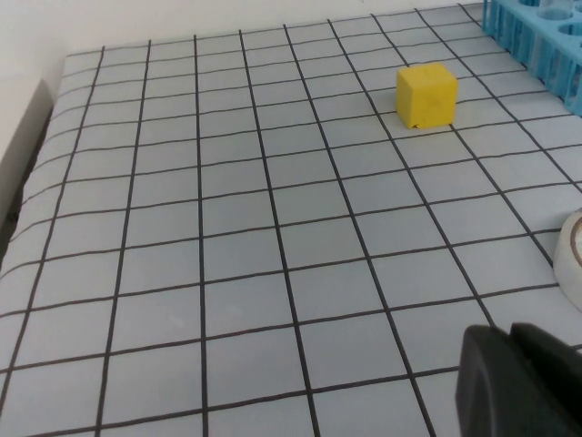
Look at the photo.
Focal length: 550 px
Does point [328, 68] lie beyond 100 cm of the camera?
No
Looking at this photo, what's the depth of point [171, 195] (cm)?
~39.3 cm
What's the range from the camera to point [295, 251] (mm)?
~338 mm
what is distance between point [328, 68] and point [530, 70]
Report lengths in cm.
~18.1 cm
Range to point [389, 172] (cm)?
~39.7 cm
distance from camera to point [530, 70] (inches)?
~19.4 in
